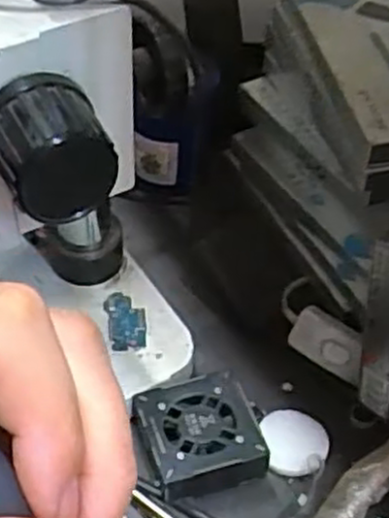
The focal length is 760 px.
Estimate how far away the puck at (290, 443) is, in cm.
41.1
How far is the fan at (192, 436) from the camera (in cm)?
40.4
